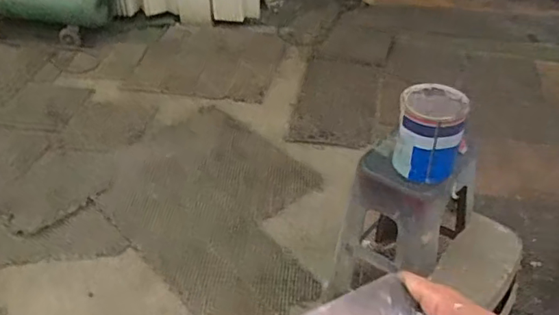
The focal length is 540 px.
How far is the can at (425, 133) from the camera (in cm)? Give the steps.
Opposite edges: (430, 83), (430, 183)
Real span ≈ 26.3 cm
Span in pixels = 183 − 83 = 100 px
Distance from the camera = focal length × real span / span in pixels = 540 × 26.3 / 100 = 142.0 cm
